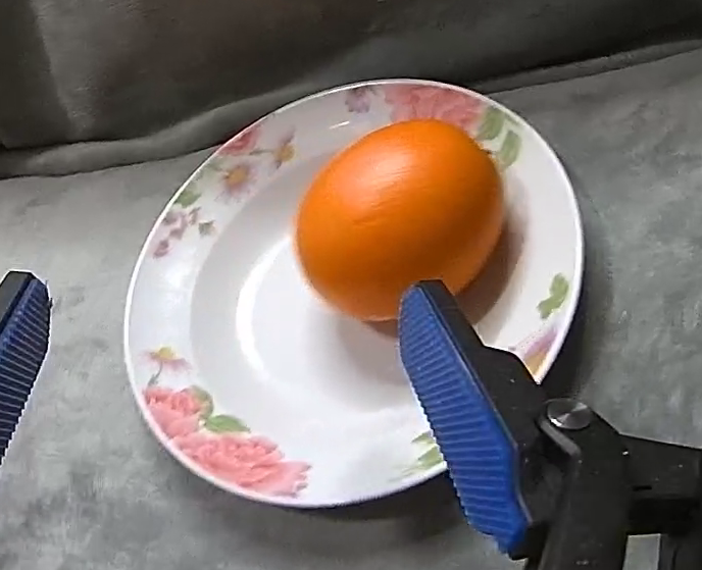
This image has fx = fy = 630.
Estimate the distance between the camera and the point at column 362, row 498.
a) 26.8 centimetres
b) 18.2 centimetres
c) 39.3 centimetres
b
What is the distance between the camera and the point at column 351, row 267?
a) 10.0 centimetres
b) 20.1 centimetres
b
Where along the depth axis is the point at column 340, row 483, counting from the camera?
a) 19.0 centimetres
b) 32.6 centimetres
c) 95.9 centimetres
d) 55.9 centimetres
a
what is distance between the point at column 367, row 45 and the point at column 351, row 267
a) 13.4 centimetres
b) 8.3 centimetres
a
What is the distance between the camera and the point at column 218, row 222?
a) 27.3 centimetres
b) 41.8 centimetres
a
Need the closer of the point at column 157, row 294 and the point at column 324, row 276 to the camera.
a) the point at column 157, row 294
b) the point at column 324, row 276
b
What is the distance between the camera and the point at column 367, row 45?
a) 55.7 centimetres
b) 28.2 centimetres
b
